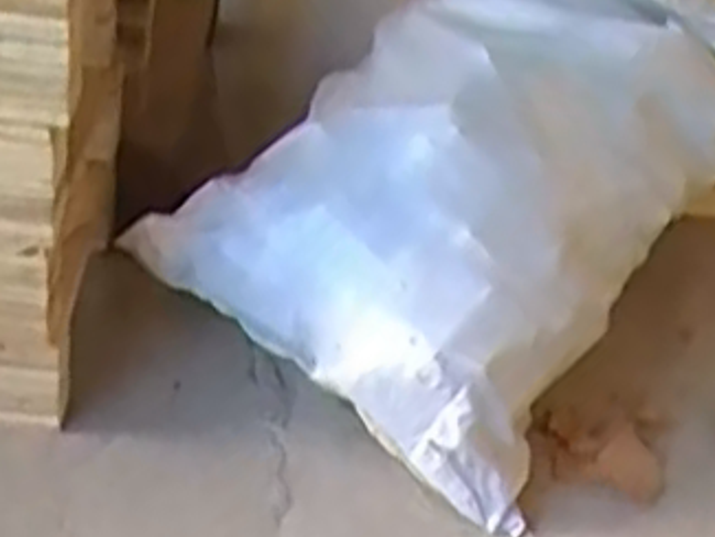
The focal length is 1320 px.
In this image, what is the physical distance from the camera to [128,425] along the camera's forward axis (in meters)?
1.49

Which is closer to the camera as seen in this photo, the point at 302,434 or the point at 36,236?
the point at 36,236

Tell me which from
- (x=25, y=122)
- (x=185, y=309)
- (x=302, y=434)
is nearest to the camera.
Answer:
(x=25, y=122)

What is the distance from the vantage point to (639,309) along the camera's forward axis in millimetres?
1692

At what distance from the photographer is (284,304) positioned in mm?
1427

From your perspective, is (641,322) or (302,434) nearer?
(302,434)

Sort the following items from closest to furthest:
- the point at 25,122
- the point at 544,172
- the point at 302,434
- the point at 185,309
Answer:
1. the point at 25,122
2. the point at 544,172
3. the point at 302,434
4. the point at 185,309

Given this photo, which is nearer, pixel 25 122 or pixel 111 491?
pixel 25 122

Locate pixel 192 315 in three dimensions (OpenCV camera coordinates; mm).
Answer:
(-205, 59, 1648)

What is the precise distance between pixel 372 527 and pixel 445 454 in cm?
10.7

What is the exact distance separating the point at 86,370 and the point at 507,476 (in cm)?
57.3

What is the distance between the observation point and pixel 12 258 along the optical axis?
1298 mm

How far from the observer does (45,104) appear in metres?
1.22

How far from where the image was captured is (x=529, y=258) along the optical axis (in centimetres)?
133.2

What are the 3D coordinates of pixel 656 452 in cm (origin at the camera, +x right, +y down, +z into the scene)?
(34.0, 20.9, 150.4)

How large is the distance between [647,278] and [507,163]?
49.8 cm

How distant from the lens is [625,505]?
1.42 metres

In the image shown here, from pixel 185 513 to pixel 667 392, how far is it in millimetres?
598

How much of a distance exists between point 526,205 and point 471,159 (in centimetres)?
7.3

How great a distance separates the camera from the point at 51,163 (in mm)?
1242

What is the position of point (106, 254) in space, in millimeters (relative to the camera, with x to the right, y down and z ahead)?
(-322, -19, 1698)

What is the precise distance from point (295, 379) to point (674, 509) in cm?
45.1

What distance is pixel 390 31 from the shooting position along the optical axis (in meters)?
1.46
